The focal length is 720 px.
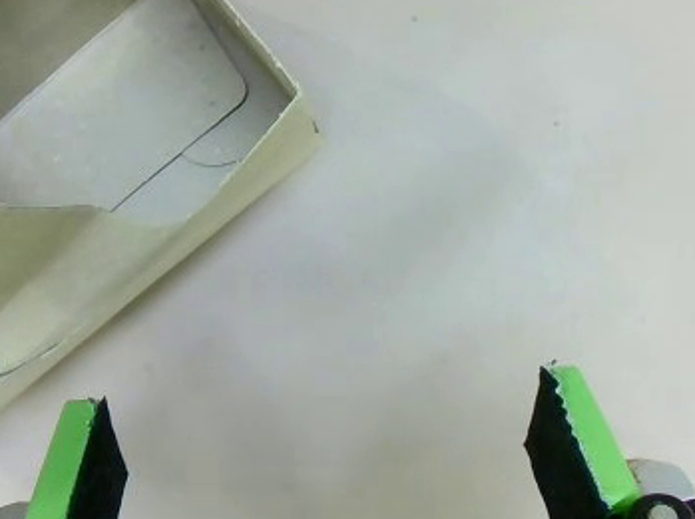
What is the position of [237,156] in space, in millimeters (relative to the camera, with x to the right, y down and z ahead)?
(-37, -36, 244)

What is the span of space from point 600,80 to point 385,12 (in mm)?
79

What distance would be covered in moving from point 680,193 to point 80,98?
21.9 centimetres

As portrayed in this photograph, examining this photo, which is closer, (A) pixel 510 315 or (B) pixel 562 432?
(B) pixel 562 432

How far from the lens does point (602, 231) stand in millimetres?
237

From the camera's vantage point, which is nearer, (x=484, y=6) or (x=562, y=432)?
(x=562, y=432)

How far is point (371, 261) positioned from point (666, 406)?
117 millimetres

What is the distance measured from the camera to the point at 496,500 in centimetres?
23.8

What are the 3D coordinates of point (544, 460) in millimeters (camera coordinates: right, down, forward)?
(37, 37, 127)

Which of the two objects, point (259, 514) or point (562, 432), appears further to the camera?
point (259, 514)

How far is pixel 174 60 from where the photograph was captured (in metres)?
0.246

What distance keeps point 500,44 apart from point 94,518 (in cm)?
19.9

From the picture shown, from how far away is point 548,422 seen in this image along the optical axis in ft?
0.411

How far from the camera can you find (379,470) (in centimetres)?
24.1

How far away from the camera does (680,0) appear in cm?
23.5

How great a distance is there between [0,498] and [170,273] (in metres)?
0.115

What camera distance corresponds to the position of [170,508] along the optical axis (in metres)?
0.245

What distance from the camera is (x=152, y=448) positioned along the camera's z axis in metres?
0.246

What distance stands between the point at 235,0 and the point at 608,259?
15.9 cm

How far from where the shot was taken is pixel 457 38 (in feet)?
0.789

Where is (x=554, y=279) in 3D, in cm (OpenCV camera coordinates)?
(7.0, 0.7, 23.8)
